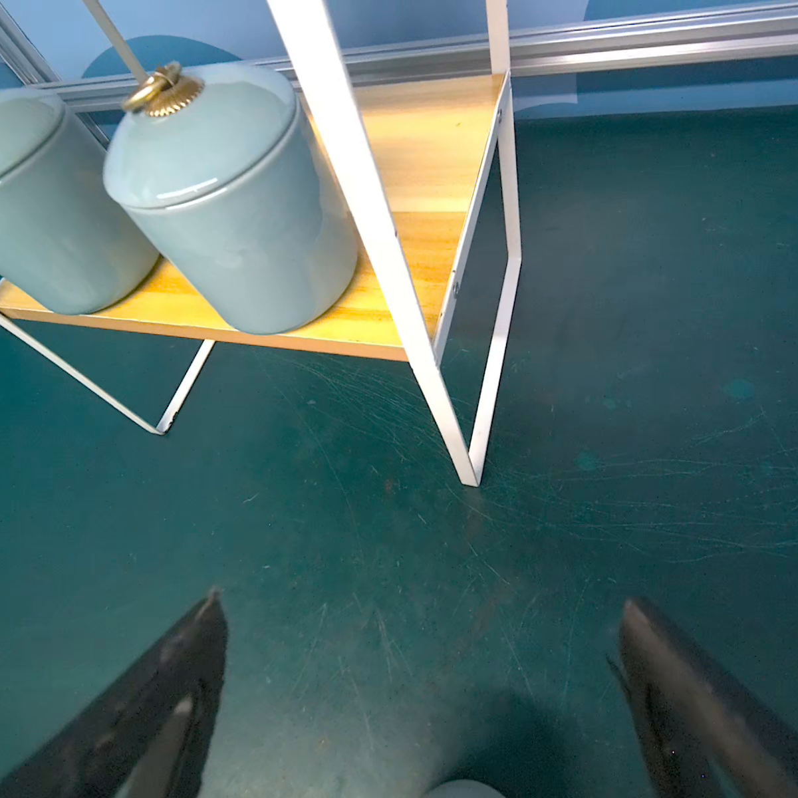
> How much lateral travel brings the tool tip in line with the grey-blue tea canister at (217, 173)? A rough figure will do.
left by 0.07 metres
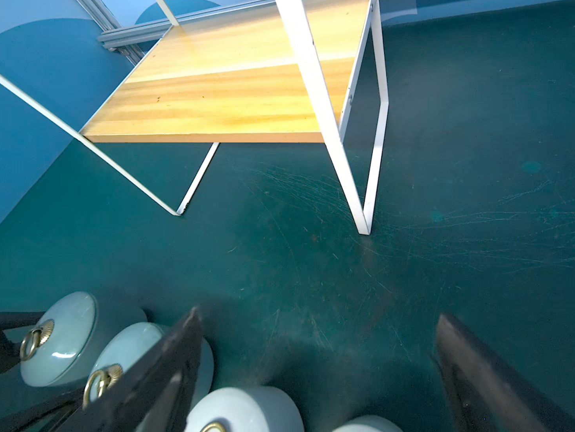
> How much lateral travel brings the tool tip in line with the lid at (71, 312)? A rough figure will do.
left by 0.24 metres
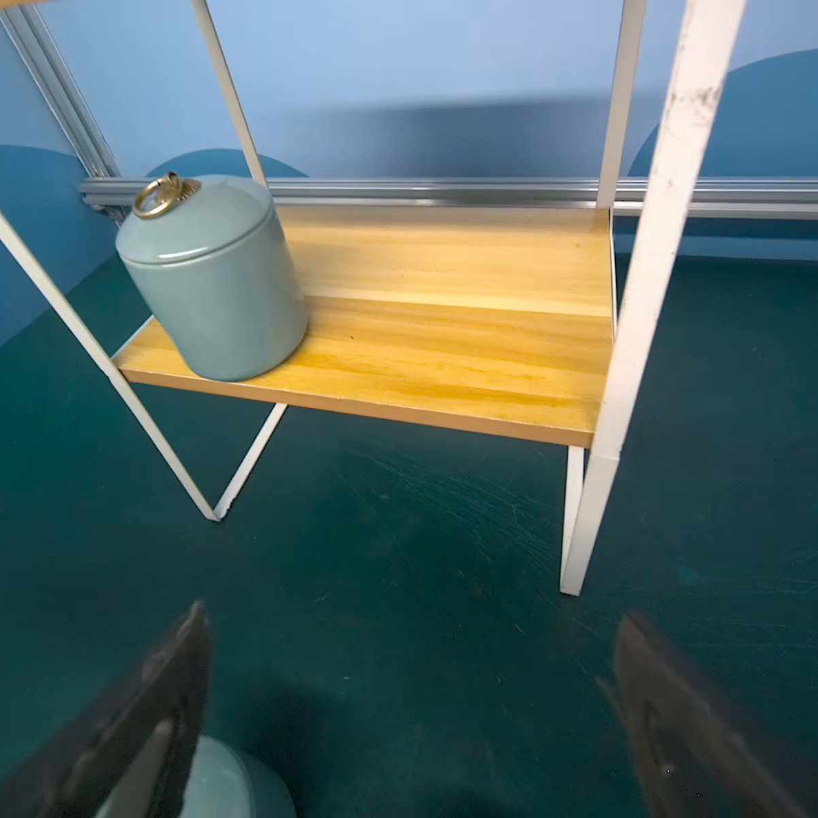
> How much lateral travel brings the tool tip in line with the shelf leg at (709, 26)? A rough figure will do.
right by 0.07 metres
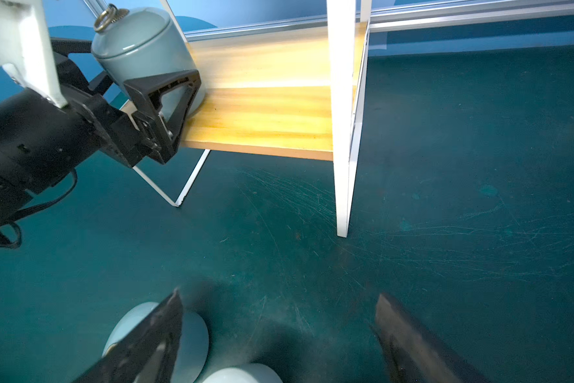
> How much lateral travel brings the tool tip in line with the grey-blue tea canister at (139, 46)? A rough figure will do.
left by 0.12 metres
